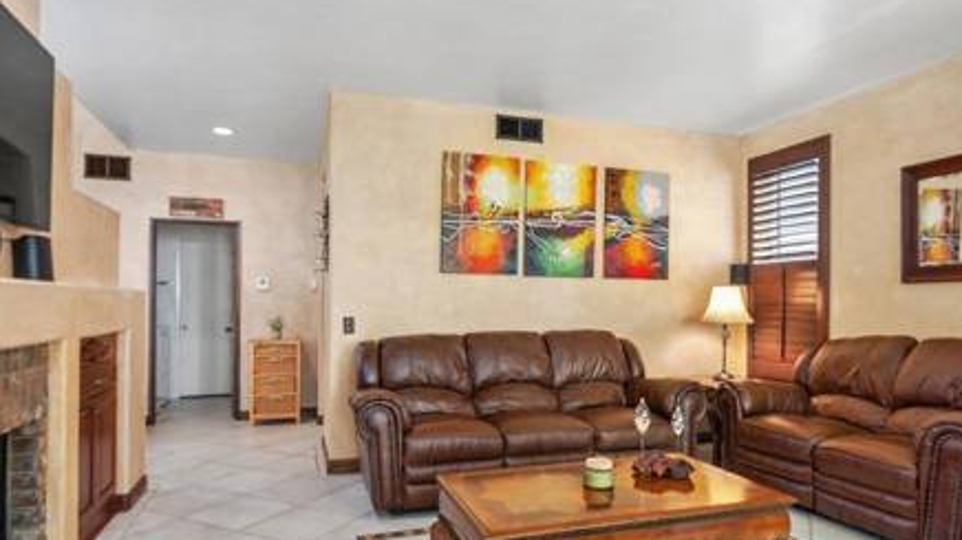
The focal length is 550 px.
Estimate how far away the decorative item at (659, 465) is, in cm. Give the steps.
Opposite edges: (632, 464), (693, 468)
True span ≈ 27.8 cm
Span in the image = √((693 - 632)² + (468 - 464)²) = 61 px
Depth = focal length · true span / span in the image = 550 · 27.8 / 61 = 250.7 cm
